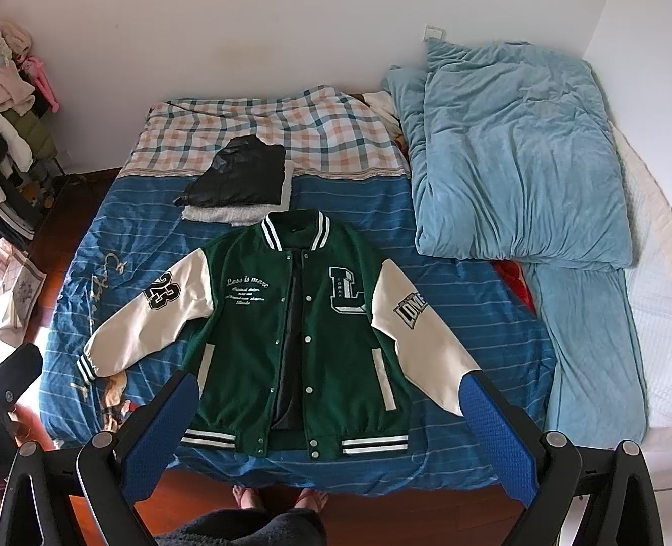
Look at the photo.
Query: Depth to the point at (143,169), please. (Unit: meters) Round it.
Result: The depth is 0.95 m.
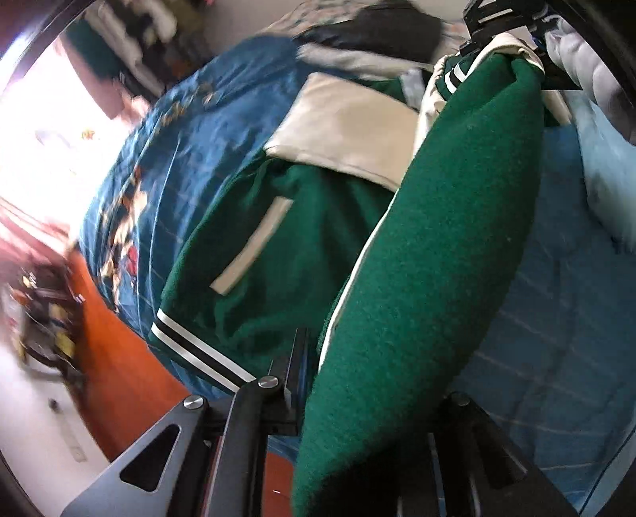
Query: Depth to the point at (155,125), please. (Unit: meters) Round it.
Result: The depth is 0.44 m.
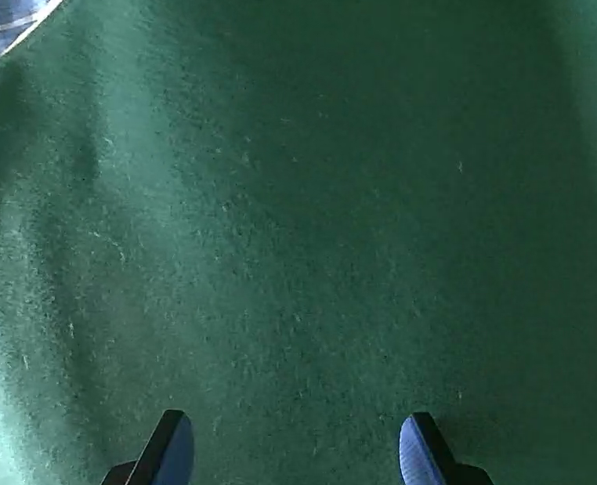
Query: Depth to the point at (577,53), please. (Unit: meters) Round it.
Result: The depth is 0.13 m.
